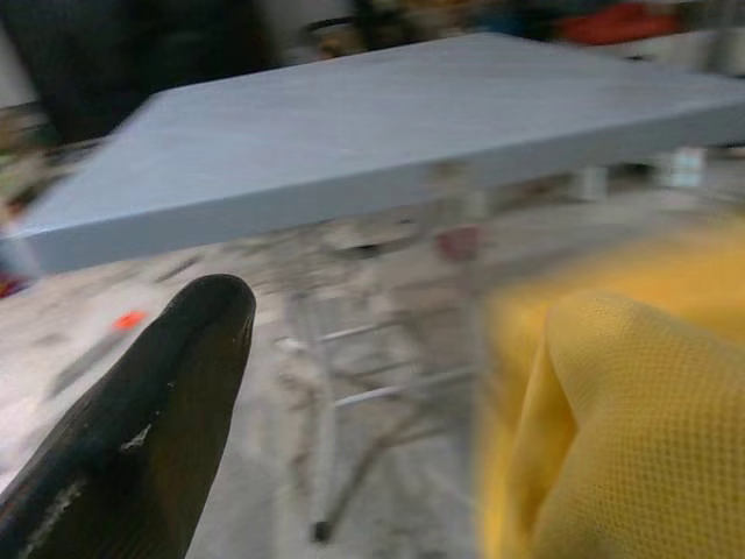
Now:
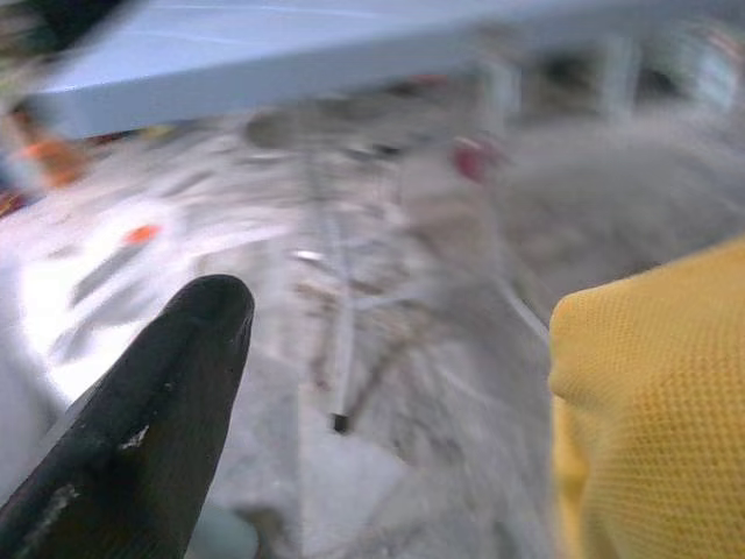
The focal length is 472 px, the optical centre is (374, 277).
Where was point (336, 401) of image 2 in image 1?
[318, 505]
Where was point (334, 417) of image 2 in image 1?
[315, 524]
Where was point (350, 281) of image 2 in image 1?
[335, 371]
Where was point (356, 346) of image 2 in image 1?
[340, 442]
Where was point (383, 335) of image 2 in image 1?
[368, 430]
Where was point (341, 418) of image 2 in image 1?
[322, 525]
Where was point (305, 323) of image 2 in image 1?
[288, 417]
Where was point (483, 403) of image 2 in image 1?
[470, 506]
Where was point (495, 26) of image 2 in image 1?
[449, 166]
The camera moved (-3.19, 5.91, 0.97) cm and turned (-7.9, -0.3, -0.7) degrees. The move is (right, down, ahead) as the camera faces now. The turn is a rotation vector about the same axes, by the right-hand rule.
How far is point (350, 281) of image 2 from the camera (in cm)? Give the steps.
In image 1: (335, 371)
Lens distortion: small
Without the rotation = (335, 371) rotated by (7.9, 0.3, 0.7) degrees = (337, 304)
Shift in y = 304 − 281 = 23 px
Pixels from centre = 304 − 277 = 27 px
Depth = (focal length × move down − pixels from centre × move ahead) / shift = (472 × 5.91 − 27 × 0.97) / 23 = (2789.52 − 26.19) / 23 = 2763.33 / 23 = 120.1 cm
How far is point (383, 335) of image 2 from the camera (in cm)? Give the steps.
In image 1: (368, 430)
Lens distortion: small
Without the rotation = (368, 430) rotated by (7.9, 0.3, 0.7) degrees = (369, 361)
Shift in y = 361 − 335 = 26 px
Pixels from centre = 361 − 277 = 84 px
Depth = (focal length × move down − pixels from centre × move ahead) / shift = (472 × 5.91 − 84 × 0.97) / 26 = (2789.52 − 81.48) / 26 = 2708.04 / 26 = 104.2 cm
